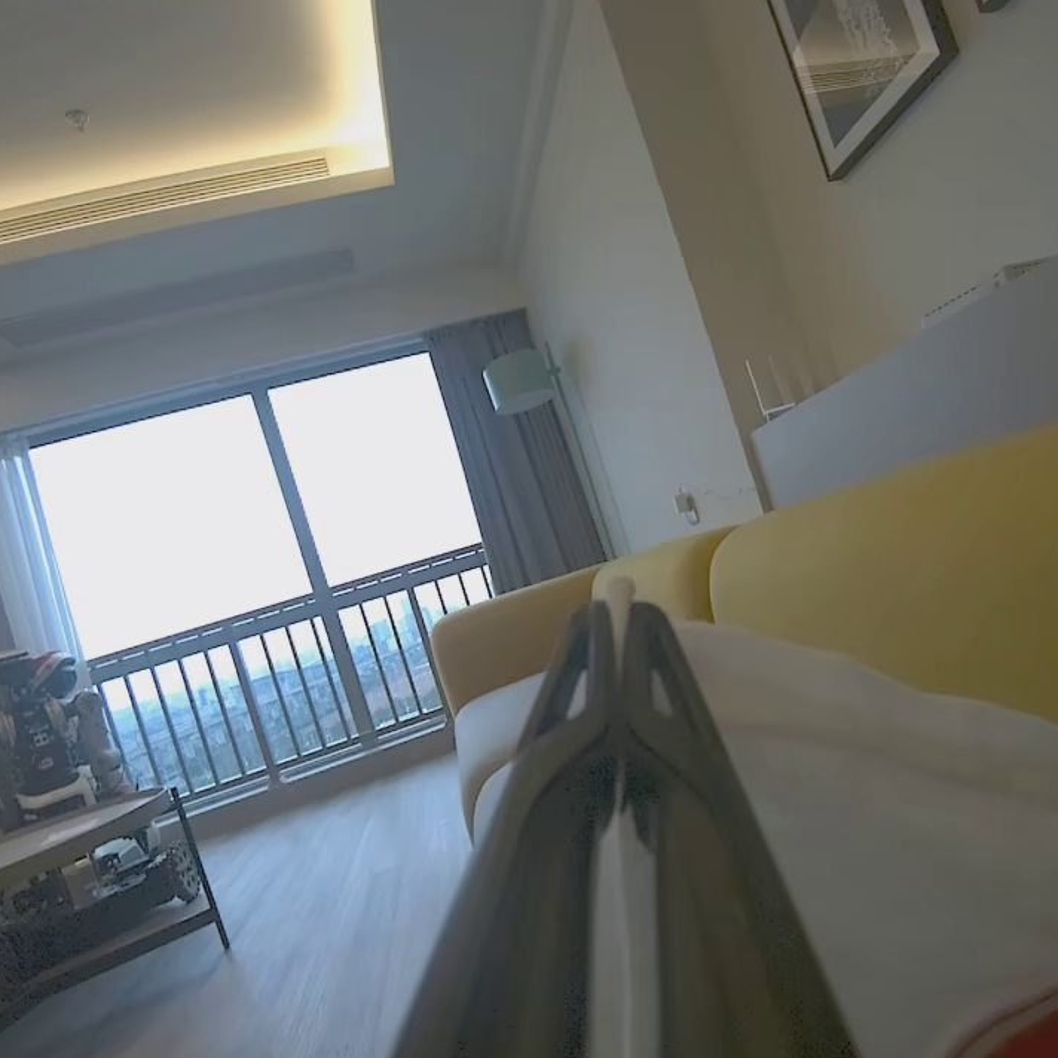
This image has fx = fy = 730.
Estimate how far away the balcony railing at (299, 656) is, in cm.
367.2
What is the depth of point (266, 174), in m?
2.739
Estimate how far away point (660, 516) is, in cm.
273.4
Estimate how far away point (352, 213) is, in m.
3.030
